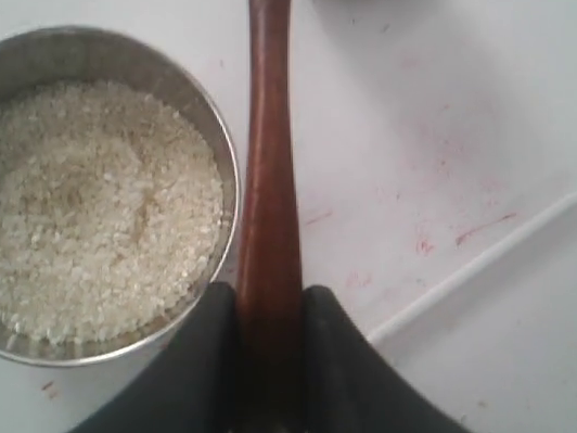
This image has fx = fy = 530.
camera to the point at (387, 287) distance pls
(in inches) 11.7
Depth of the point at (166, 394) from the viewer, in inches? 3.1
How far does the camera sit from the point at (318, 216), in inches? 11.8
